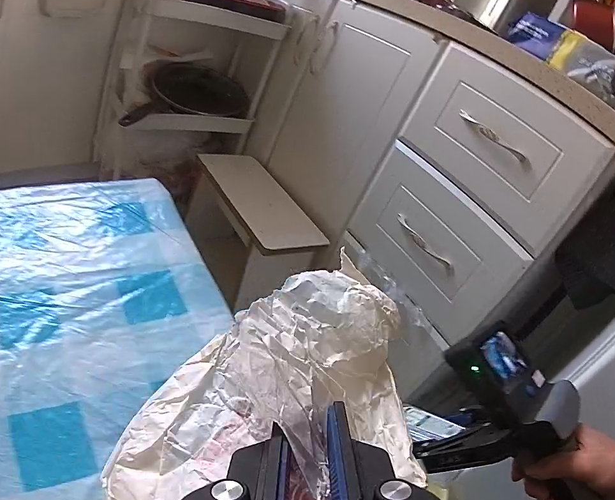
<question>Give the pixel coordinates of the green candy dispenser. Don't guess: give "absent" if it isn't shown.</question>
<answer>absent</answer>
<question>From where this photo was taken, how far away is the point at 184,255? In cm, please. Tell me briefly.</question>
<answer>About 37.8 cm.</answer>
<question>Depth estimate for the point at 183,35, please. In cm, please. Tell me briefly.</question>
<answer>It's 94.4 cm away.</answer>
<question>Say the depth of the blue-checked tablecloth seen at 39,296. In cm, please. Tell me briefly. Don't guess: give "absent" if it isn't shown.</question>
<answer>Maybe 27.2 cm.</answer>
